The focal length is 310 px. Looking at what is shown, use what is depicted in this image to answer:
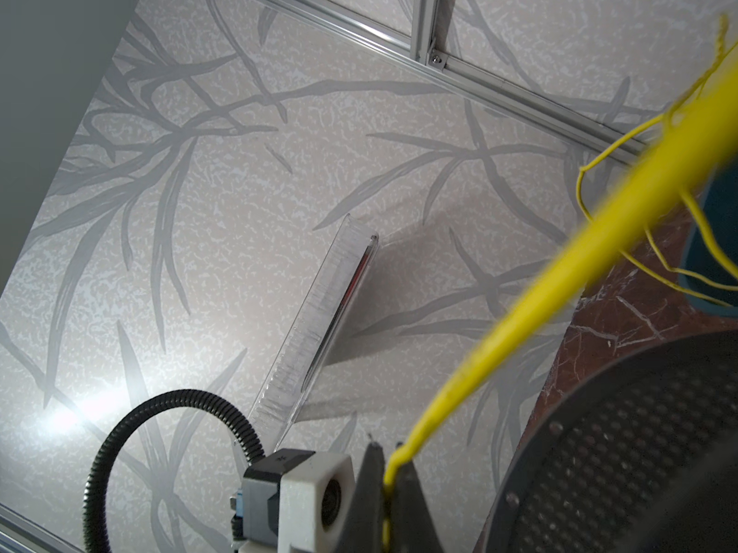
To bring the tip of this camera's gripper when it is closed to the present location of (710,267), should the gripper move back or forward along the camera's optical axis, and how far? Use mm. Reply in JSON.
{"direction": "forward", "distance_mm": 132}

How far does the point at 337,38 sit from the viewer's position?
1.911ft

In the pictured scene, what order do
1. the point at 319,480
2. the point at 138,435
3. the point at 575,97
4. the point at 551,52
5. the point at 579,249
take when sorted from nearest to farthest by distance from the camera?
1. the point at 579,249
2. the point at 319,480
3. the point at 551,52
4. the point at 575,97
5. the point at 138,435

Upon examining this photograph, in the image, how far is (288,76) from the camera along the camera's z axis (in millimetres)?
590

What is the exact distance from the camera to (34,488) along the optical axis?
1.978 feet

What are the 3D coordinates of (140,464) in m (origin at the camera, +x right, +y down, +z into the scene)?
(-0.417, 0.323, 0.589)

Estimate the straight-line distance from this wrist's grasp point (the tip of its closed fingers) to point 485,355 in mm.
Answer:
51

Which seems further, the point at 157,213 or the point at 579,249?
the point at 157,213

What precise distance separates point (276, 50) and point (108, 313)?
0.555m

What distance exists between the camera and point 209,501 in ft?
1.891

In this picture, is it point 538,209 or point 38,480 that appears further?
point 38,480

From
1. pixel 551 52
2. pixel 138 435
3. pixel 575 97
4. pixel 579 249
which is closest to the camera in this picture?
pixel 579 249

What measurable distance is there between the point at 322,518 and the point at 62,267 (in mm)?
736

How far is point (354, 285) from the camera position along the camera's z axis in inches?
17.69

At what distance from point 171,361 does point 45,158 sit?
0.414 m

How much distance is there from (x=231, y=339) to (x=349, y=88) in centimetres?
48.3

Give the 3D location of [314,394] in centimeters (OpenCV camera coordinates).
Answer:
(-9.7, 20.0, 56.6)

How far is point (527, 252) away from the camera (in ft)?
1.772

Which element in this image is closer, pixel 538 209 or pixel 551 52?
pixel 551 52

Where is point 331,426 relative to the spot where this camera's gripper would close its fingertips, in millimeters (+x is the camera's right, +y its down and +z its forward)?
(-69, 202, 468)

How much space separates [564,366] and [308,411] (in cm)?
42.4

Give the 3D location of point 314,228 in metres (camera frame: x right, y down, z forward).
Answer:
(-0.098, -0.081, 0.577)

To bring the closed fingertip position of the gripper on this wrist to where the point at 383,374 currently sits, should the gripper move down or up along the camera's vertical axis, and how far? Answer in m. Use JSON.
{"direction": "down", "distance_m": 0.114}

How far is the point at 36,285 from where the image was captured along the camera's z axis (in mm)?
614

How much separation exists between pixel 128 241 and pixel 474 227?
0.638 meters

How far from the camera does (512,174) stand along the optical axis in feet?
1.796

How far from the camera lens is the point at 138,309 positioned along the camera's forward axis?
0.597 m
